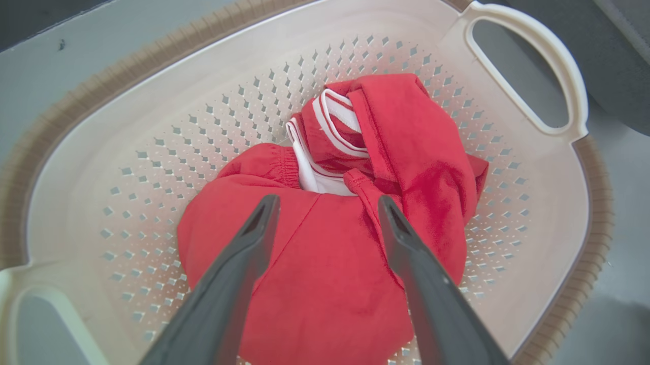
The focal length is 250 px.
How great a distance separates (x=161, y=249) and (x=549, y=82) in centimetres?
56.9

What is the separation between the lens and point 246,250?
7.9 centimetres

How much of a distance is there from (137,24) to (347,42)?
0.26m

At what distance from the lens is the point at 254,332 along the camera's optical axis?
0.470ft

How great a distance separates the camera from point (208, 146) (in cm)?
19.2

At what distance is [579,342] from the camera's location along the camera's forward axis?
0.977 ft

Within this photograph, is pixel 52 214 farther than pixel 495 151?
No

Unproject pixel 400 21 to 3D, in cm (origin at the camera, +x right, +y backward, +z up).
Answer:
(5.7, -18.0, 13.2)

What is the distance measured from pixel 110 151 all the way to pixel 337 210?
14.0 cm

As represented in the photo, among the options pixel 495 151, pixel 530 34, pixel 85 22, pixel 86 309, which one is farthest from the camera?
pixel 85 22

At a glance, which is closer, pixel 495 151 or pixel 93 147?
pixel 93 147

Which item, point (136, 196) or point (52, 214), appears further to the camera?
point (136, 196)

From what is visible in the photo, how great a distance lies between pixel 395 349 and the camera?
160 mm

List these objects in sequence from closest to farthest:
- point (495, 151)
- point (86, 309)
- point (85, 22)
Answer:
point (86, 309) → point (495, 151) → point (85, 22)

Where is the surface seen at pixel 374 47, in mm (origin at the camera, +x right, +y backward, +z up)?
(40, -195, 120)

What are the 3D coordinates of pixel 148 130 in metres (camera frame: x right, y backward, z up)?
(-0.111, -0.149, 0.041)

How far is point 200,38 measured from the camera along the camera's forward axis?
0.13 metres

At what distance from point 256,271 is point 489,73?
8.06 inches

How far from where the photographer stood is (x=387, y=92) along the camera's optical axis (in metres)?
0.18

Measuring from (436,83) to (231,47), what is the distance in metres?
0.16

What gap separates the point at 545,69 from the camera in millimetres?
355

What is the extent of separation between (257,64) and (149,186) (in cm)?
11.3

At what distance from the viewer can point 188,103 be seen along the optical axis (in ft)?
0.52
